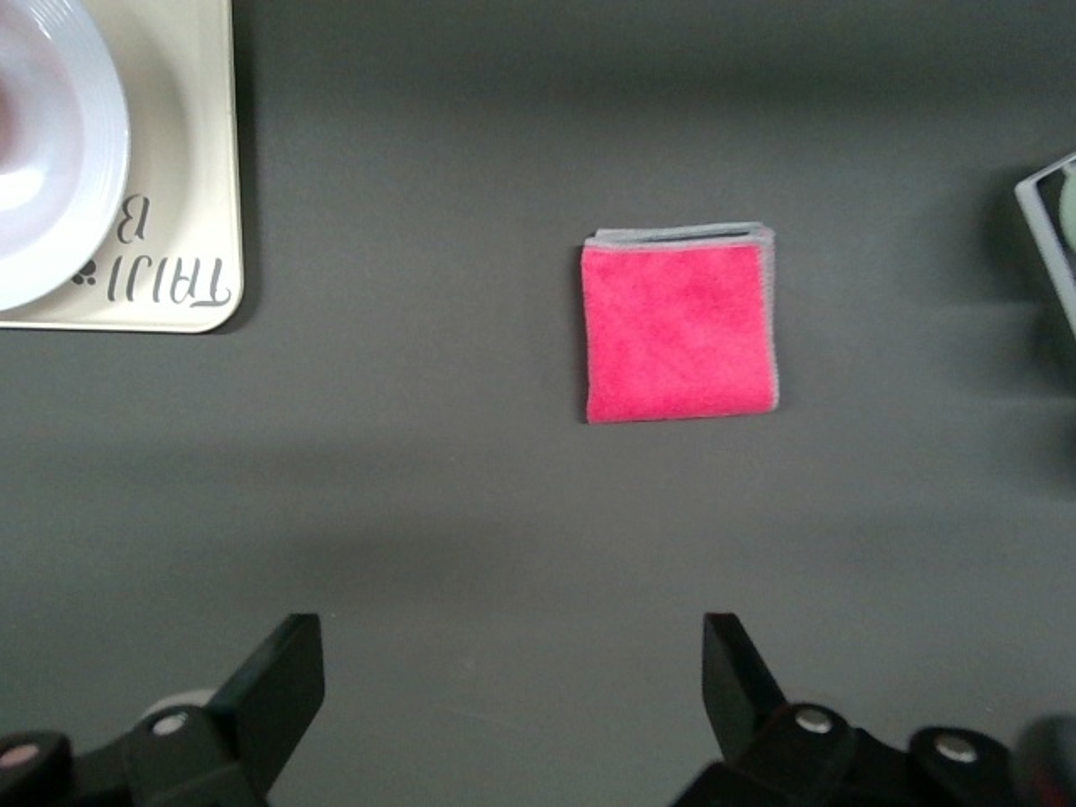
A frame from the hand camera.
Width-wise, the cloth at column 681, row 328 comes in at 0.118 metres.
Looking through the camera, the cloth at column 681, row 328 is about 0.409 metres away.
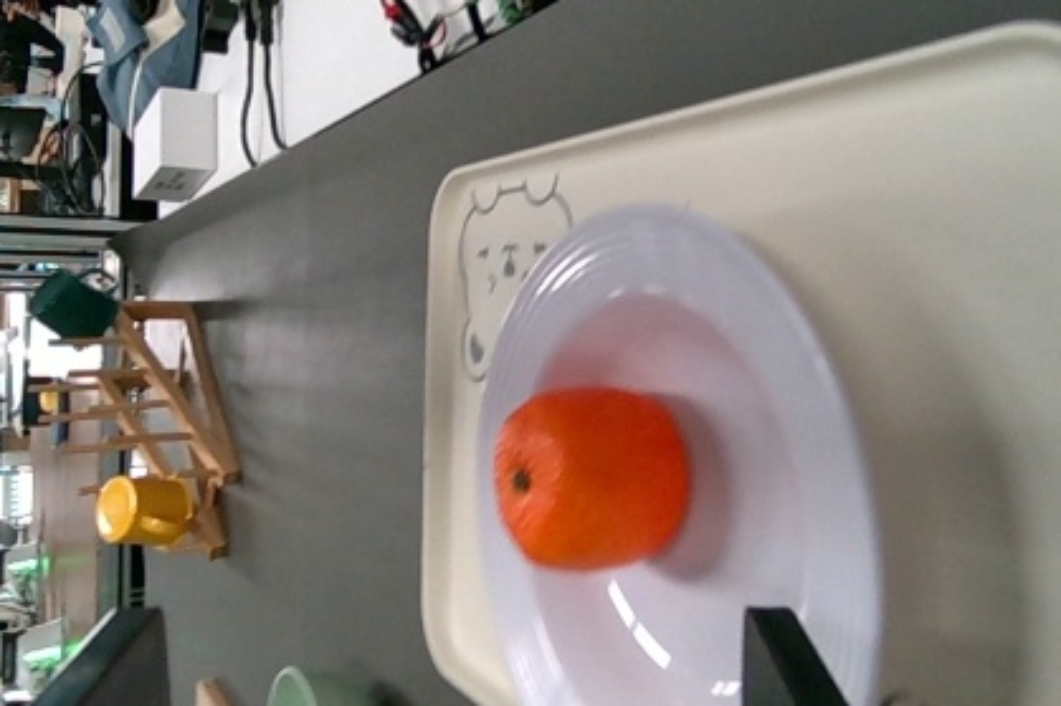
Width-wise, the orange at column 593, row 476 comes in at 0.072 metres.
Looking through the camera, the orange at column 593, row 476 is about 0.333 metres away.
